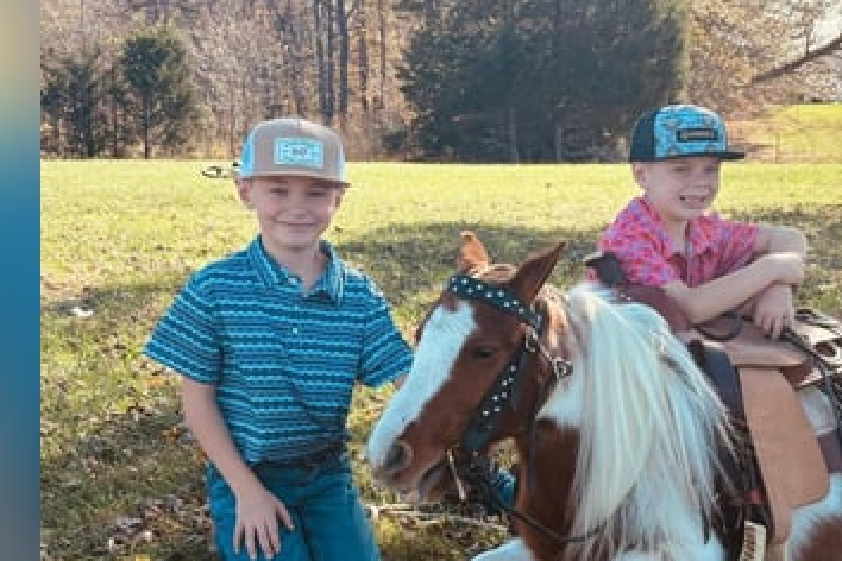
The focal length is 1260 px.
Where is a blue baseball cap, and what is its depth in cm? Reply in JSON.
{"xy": [679, 134], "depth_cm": 259.8}
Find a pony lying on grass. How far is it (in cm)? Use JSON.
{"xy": [657, 457], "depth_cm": 257.5}
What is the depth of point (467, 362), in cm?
231.9
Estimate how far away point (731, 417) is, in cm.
264.2
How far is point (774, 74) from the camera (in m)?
2.800
